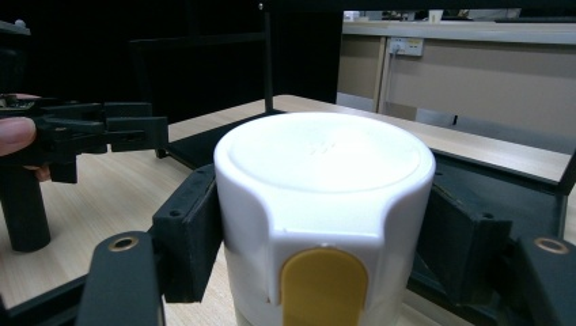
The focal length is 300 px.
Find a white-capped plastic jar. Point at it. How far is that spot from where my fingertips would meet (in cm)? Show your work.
Where the fingertips would meet: at (311, 180), depth ≈ 11.2 cm
White-capped plastic jar: at (324, 204), depth ≈ 6.4 cm
Ahead = object depth - fingertip depth = 6.4 - 11.2 = -4.8 cm
Right of the fingertips ≈ -0.1 cm
Down from the fingertips ≈ 0.2 cm
Distance = √(ahead² + right² + down²) = √((-4.8)² + (-0.1)² + 0.2²) = 4.8 cm
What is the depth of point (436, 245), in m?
0.084
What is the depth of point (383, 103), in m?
1.659
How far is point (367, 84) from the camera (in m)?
1.674
